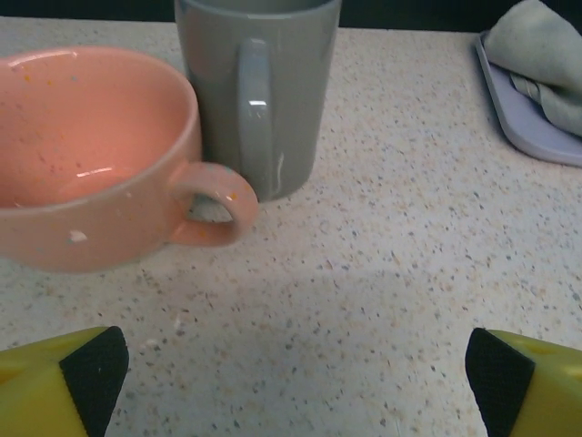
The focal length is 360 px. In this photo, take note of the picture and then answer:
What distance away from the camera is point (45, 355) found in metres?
0.071

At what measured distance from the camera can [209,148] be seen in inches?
7.60

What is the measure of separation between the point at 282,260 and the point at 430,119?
193 millimetres

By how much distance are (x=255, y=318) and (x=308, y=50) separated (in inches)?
5.10

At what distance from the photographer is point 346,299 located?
0.189m

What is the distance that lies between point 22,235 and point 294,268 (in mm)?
125

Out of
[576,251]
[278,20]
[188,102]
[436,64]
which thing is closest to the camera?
[278,20]

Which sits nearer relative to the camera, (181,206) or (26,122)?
(181,206)

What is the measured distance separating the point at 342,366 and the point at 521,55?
1.109 ft

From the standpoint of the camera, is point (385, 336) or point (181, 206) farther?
point (385, 336)

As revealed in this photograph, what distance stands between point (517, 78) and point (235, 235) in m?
0.336

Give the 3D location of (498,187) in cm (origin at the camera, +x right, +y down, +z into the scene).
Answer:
(15.0, -2.2, 25.4)

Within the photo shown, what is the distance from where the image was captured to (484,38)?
1.240 feet

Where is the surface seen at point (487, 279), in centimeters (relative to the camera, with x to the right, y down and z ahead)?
(11.4, 3.6, 20.3)

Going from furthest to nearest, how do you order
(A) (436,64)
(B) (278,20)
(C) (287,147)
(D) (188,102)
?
(A) (436,64), (C) (287,147), (D) (188,102), (B) (278,20)

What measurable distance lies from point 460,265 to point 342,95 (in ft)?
0.609

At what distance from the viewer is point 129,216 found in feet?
0.452

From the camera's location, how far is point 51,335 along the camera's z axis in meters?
0.167

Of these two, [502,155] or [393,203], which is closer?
[393,203]

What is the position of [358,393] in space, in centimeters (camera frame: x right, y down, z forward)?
(3.1, 8.0, 15.9)

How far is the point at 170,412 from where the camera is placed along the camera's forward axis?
15.0cm

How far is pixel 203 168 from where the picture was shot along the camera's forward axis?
143mm

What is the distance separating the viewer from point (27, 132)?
18.2cm
